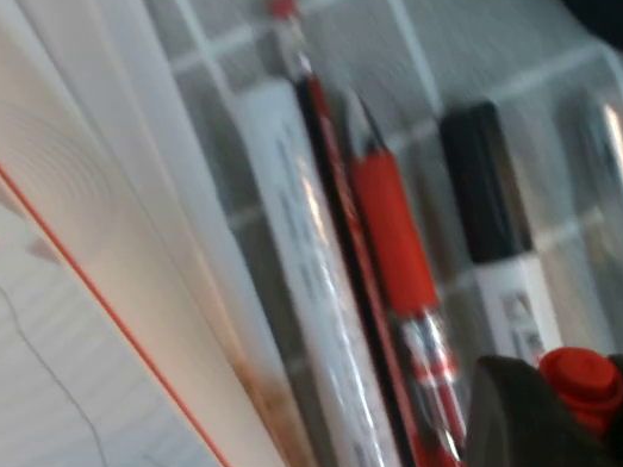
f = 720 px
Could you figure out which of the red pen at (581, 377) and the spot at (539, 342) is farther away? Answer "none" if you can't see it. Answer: The spot at (539, 342)
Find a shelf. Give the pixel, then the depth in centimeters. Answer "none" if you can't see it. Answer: none
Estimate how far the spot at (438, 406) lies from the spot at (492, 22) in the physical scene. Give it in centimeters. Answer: 9.6 cm
